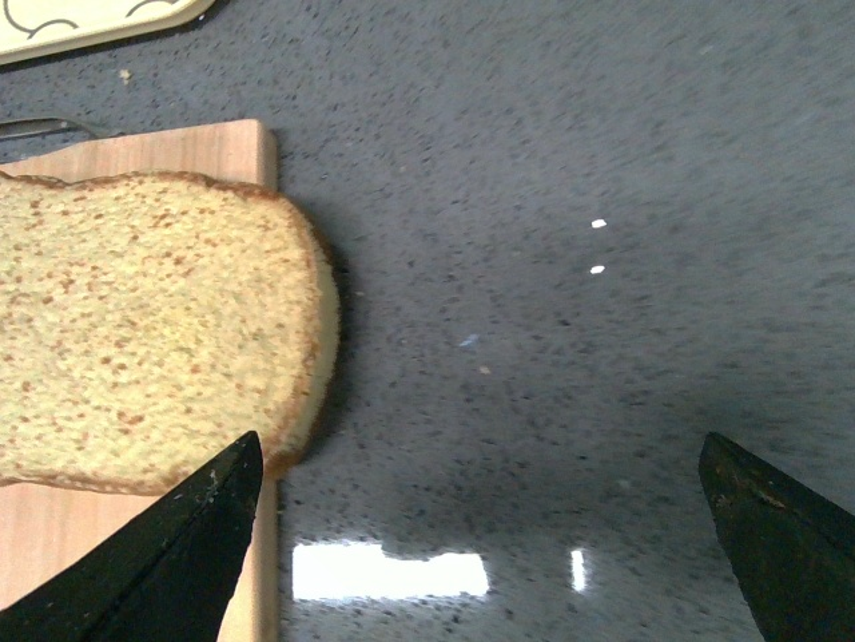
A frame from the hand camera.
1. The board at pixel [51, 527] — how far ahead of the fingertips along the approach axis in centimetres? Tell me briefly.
Still 4.8 cm.
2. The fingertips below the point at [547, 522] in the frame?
No.
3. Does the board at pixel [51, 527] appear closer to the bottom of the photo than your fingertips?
Yes.
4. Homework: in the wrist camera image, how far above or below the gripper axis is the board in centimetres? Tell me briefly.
Roughly 8.2 cm down.
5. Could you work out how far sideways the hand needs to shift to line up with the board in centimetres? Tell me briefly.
Something like 13.9 cm left.
